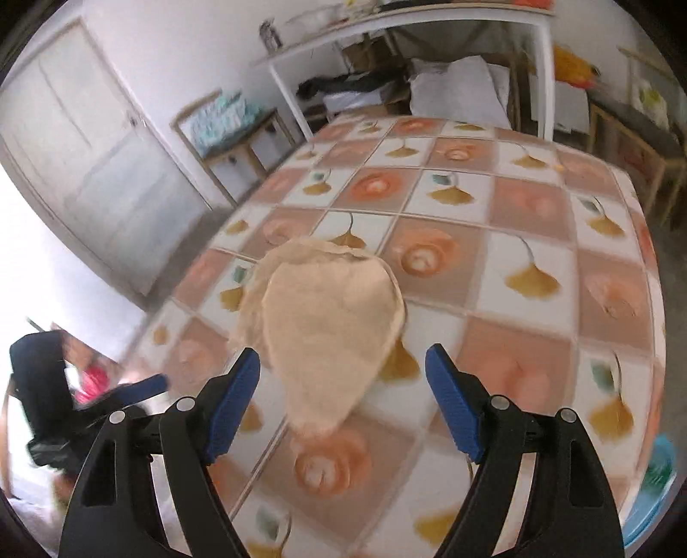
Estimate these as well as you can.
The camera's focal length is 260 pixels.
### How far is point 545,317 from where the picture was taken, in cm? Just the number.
16.5

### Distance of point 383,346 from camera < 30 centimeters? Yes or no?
yes

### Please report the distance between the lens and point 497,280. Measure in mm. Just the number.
201

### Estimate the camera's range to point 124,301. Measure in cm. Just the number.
118.0

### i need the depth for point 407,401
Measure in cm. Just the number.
17.4

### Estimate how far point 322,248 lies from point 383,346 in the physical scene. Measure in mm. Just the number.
136

